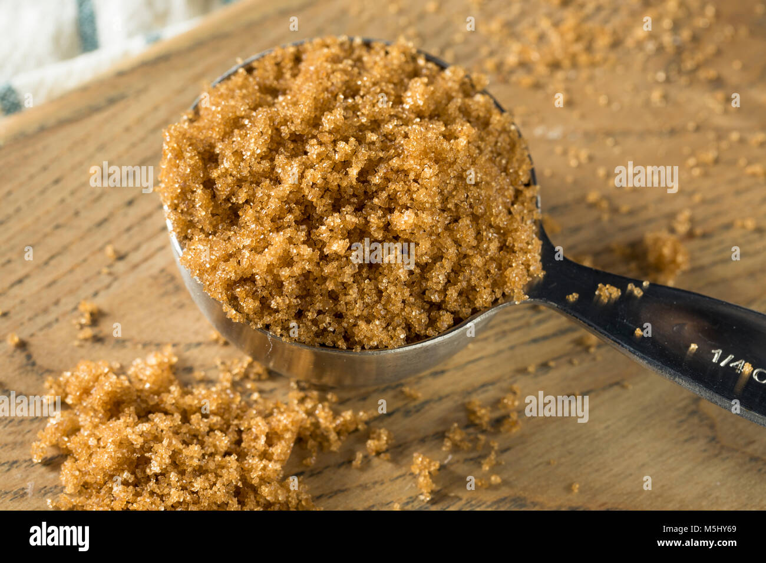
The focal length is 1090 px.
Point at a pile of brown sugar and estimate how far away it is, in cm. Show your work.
Pixel: (349, 191)
Edge pixels: (161, 169), (535, 218)
Size in the image = √((535 − 161)² + (218 − 169)²) = 377 px
Real size ≈ 6.0 cm
Distance from the camera = focal length × real size / size in the image = 1090 × 6.0 / 377 = 17.3 cm
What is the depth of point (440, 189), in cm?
17.3
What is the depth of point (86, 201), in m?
0.208
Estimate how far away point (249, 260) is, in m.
0.168
